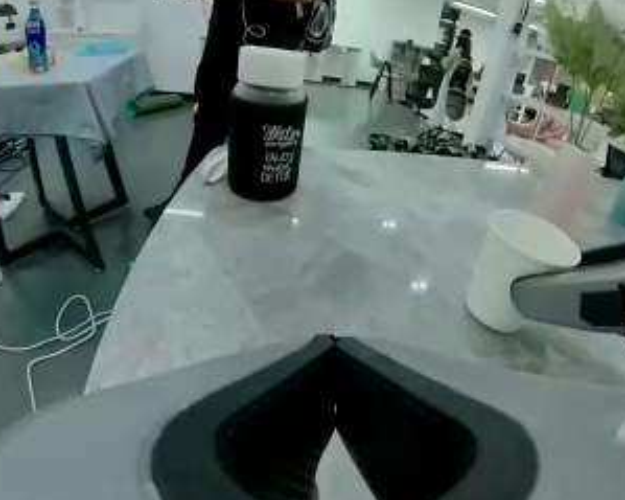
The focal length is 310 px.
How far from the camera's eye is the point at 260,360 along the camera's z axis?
0.10 m

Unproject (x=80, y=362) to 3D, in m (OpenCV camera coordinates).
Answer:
(-0.706, 0.372, 0.870)

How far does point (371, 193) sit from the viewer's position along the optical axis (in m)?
0.39

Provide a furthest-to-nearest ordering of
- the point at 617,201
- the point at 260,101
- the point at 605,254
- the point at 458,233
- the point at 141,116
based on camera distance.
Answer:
the point at 141,116 → the point at 617,201 → the point at 458,233 → the point at 260,101 → the point at 605,254

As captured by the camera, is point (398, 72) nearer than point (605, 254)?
No

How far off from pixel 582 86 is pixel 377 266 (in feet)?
1.02

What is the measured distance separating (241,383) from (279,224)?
238mm

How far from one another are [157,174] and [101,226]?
0.58 metres

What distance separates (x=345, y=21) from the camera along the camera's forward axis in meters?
4.14

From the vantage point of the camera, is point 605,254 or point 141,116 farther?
point 141,116

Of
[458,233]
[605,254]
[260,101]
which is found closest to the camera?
[605,254]

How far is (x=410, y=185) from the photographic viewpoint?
424 millimetres

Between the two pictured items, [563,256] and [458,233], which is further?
[458,233]

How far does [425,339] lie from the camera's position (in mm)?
221

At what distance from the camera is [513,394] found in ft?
0.24

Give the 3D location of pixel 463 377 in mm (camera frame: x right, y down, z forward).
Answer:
(41, 37, 83)

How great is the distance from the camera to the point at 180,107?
9.639ft

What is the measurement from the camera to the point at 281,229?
308mm

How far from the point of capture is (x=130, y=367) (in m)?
0.18

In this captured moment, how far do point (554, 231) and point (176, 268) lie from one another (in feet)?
0.98

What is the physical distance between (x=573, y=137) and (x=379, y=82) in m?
5.10

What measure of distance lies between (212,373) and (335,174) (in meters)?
0.36

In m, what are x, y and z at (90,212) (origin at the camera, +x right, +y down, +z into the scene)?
(-1.055, -0.138, 1.350)
